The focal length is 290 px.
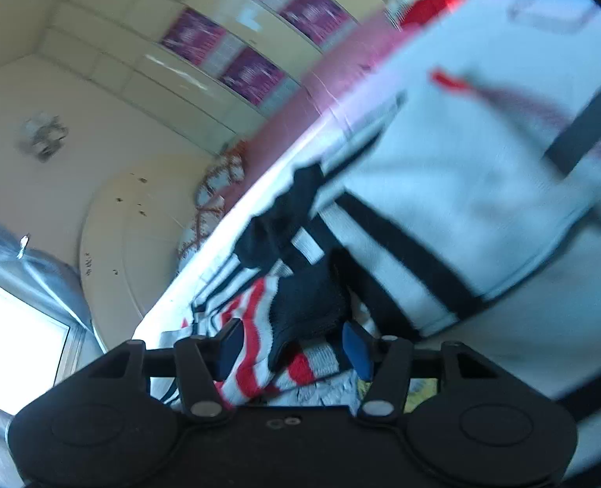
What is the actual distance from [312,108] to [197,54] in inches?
56.05

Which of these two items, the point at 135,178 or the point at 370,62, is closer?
the point at 370,62

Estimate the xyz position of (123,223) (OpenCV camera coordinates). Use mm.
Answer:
(-933, -123, 1321)

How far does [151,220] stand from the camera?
1.479 meters

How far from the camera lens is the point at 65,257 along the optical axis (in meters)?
1.015

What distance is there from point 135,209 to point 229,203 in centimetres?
58.9

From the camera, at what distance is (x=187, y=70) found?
6.585ft

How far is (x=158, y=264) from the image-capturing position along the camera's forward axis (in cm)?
134.8

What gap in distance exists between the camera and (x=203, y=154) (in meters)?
2.447

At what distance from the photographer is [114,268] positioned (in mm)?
1139

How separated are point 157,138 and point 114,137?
440 millimetres

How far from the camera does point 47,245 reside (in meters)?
0.964

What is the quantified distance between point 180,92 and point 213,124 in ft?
1.434

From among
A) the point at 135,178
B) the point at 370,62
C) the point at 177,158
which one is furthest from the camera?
the point at 177,158

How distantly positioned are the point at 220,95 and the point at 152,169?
3.176ft

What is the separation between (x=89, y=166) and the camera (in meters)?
1.411

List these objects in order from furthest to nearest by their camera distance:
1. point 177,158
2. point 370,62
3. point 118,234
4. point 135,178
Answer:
point 177,158, point 135,178, point 118,234, point 370,62

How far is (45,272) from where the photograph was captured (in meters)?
0.812

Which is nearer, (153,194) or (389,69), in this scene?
(389,69)

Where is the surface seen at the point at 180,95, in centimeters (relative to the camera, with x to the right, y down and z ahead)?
(-103.1, -132.2, 214.1)

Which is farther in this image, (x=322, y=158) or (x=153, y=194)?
(x=153, y=194)

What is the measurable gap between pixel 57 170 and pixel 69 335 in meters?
0.991

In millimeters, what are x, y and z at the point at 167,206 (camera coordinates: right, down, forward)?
(-819, -241, 1642)
